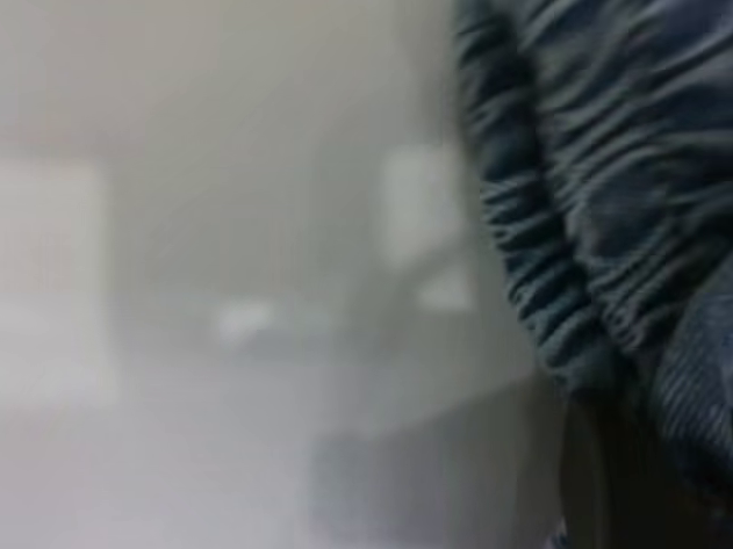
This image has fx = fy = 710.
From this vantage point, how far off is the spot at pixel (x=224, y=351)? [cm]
13.6 cm

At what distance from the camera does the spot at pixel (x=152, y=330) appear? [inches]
5.2 in

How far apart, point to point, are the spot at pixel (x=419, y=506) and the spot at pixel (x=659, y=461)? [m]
0.067 m

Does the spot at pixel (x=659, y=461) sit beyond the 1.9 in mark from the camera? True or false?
true

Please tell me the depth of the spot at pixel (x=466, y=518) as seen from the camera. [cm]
15.8 cm

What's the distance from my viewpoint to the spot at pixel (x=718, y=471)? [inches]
3.7 in

